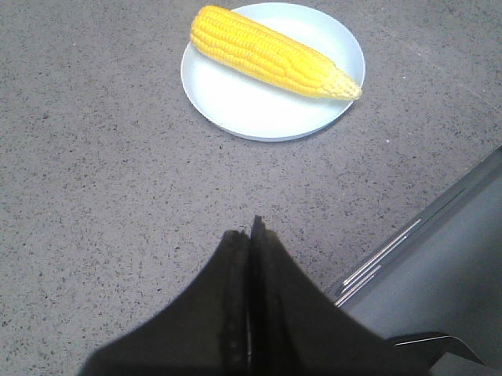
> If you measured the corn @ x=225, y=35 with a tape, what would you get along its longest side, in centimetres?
Roughly 17.8 centimetres.
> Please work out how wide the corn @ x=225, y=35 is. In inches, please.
Roughly 1.8 inches.
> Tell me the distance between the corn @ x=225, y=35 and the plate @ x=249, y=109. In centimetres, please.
Roughly 7.3 centimetres.
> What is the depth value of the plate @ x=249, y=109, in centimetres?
Roughly 37.8 centimetres.
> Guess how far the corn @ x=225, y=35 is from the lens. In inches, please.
Roughly 14.5 inches.
